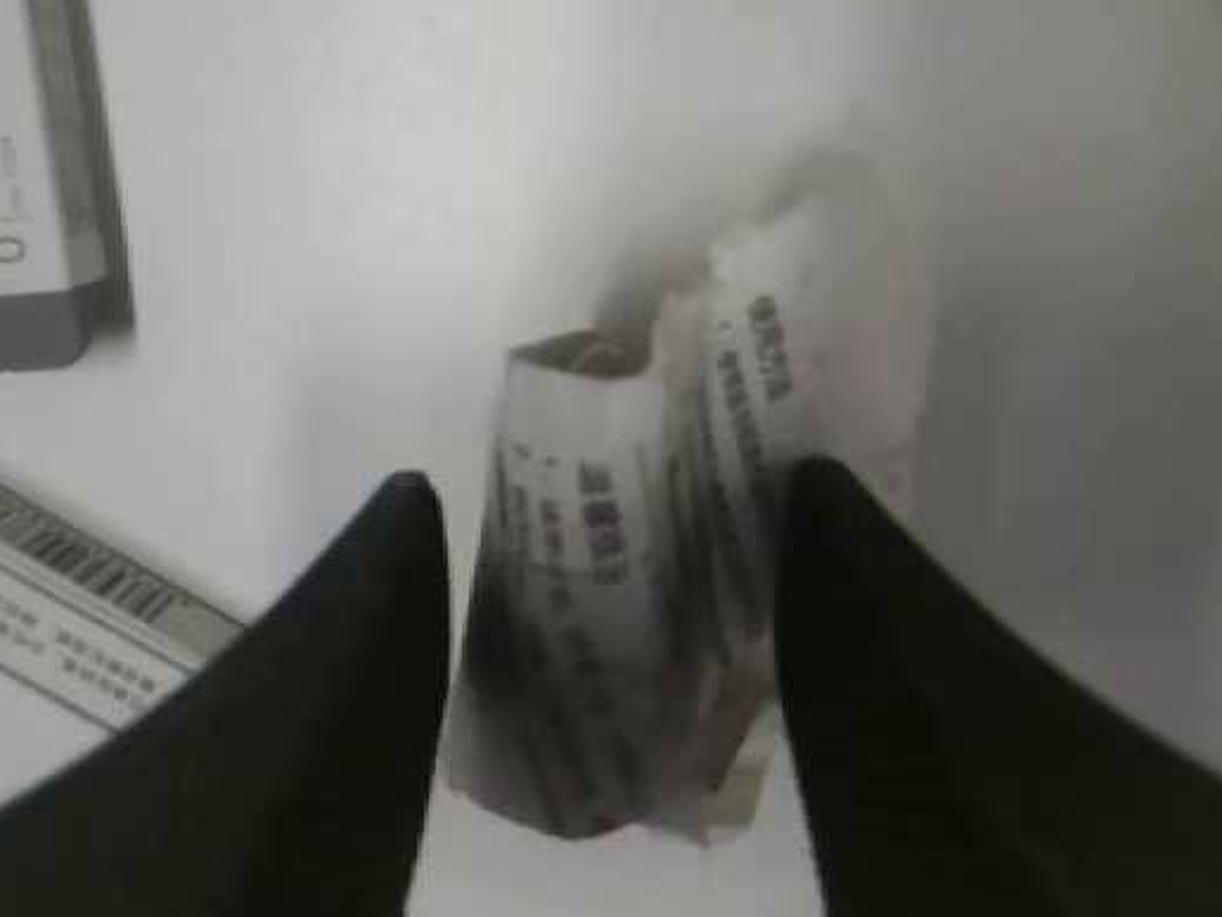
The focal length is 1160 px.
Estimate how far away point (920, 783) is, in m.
0.075
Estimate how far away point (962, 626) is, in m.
0.088
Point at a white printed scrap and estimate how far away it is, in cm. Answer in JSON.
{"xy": [619, 676], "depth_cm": 10.4}
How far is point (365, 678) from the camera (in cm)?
8.6
